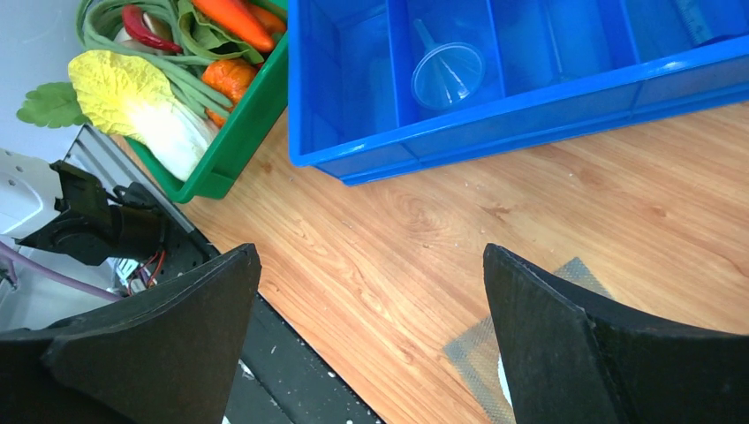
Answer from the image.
Prompt: How far forward is the blue divided bin at (623, 44), measured from the fingertips along where the gripper points?
(1) 6.7 inches
(2) 3.5 inches
Response: (1)

Prompt: Please say if the blue divided bin at (623, 44) is on the left or right of the tool.
(1) right
(2) left
Response: (1)

